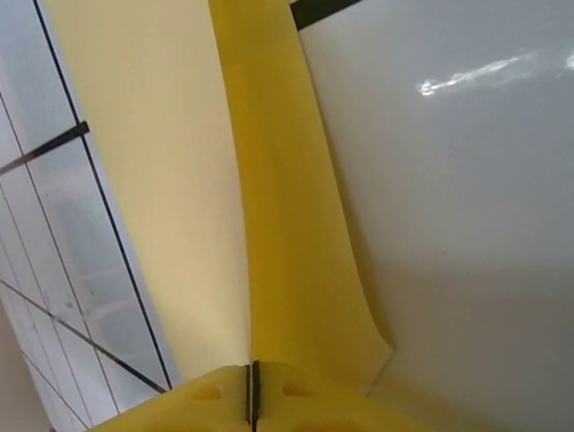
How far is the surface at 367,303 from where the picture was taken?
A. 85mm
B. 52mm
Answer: A. 85mm
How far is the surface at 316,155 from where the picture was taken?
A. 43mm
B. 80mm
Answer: B. 80mm
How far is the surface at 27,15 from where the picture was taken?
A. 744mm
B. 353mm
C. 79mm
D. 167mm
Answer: D. 167mm
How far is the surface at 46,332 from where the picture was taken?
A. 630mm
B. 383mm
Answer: B. 383mm
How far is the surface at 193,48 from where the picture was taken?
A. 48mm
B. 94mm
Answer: B. 94mm
